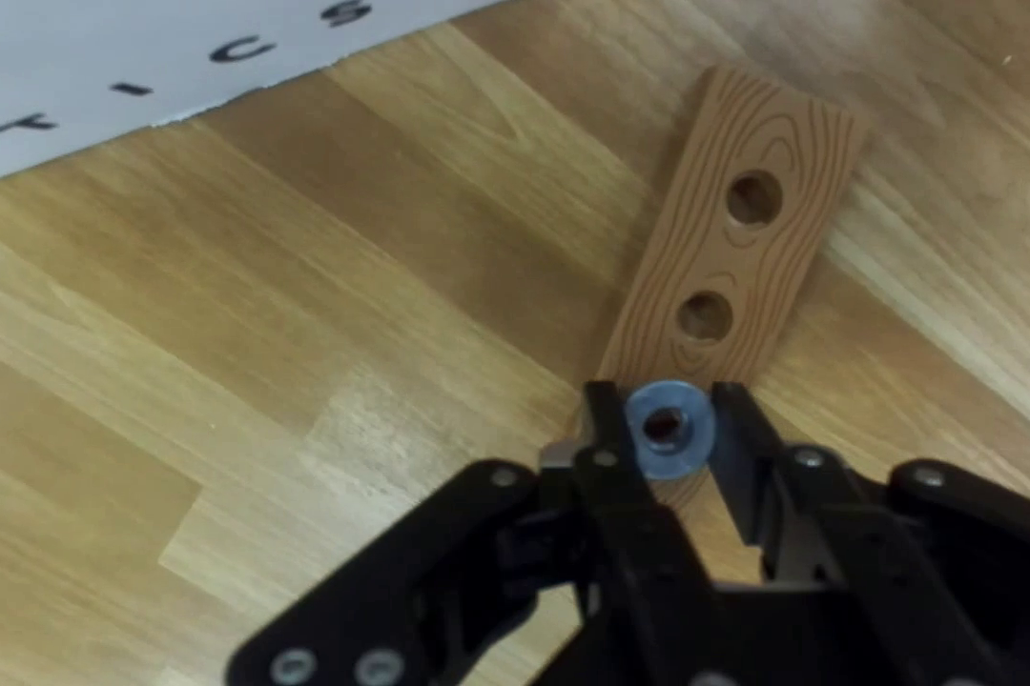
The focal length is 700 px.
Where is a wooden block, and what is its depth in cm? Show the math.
Location: (731, 256)
Edges: (684, 379), (791, 89)
Size in pixels = sqrt((791 - 684)^2 + (379 - 89)^2) = 309 px
Actual size ≈ 7.4 cm
Distance from the camera = focal length * actual size / size in pixels = 700 * 7.4 / 309 = 16.8 cm
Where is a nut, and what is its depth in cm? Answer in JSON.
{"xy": [697, 429], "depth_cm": 17.1}
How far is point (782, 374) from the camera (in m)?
0.186
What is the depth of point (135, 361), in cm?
17.8
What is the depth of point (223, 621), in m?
0.195
